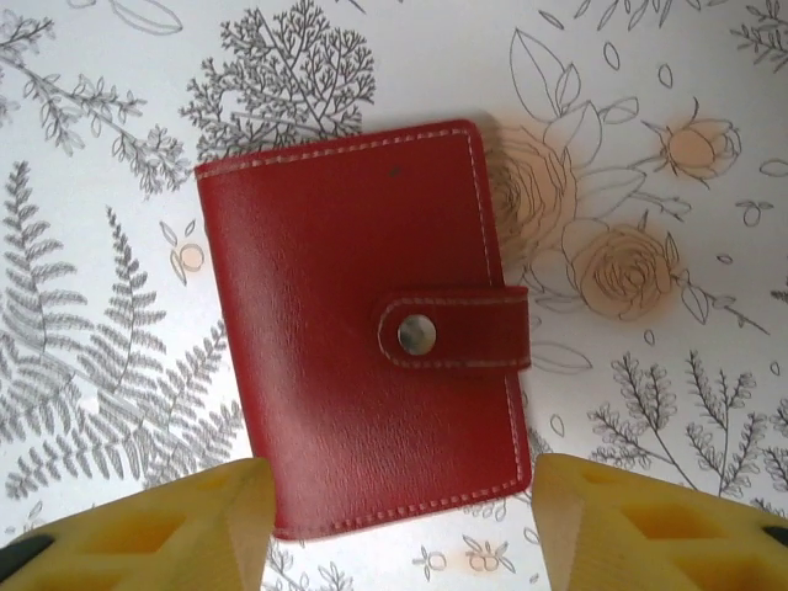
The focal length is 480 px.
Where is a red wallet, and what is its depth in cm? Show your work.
Location: (378, 326)
Edges: (339, 139), (419, 514)
Size in the image = sqrt((419 - 339)**2 + (514 - 139)**2) = 383 px
True size ~ 10.2 cm
Distance = focal length * true size / size in the image = 480 * 10.2 / 383 = 12.8 cm
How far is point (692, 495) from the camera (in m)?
0.071
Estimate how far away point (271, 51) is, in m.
0.132
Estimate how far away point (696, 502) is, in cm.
7.0
